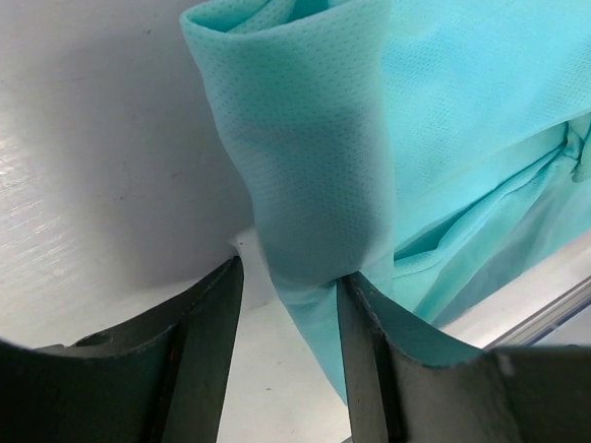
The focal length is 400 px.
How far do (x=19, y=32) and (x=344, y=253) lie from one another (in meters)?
0.102

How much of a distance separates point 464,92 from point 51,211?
0.135 m

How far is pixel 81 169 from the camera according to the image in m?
0.103

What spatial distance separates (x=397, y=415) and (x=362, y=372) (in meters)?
0.025

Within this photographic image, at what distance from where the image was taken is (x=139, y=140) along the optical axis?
0.347ft

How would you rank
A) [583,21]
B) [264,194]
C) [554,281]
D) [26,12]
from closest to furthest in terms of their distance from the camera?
1. [26,12]
2. [264,194]
3. [583,21]
4. [554,281]

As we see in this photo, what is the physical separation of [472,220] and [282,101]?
134 mm

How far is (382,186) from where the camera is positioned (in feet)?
0.399

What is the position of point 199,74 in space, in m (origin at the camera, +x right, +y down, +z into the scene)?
(-0.025, -0.038, 0.103)

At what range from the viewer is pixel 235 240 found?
144 millimetres

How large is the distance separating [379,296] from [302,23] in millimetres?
69

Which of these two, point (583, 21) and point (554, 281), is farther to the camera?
point (554, 281)

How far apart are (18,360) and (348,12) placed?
3.34 inches

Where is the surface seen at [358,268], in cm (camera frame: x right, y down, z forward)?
(2.2, 1.7, 14.0)

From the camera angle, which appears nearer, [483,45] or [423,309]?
[483,45]

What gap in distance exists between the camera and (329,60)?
9.0 centimetres

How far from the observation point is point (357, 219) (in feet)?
0.408

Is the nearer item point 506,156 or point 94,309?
point 94,309

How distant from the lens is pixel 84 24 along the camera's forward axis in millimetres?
85

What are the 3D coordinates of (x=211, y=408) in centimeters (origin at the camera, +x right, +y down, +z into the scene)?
(-2.3, 5.1, 10.8)

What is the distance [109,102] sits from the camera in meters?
0.097

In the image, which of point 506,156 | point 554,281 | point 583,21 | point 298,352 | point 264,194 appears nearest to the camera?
point 264,194

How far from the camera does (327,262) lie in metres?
0.135
